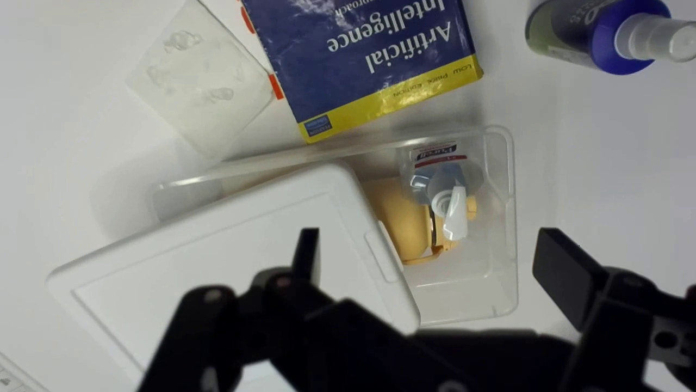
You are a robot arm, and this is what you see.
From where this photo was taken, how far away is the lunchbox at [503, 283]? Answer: 43.1 centimeters
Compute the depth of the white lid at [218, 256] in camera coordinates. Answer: 37.2 centimeters
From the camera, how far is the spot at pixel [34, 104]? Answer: 45.0 centimeters
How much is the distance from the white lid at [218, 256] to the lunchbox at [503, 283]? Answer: 29.7 centimeters
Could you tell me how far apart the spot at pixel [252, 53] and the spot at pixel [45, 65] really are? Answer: 22.7 centimeters
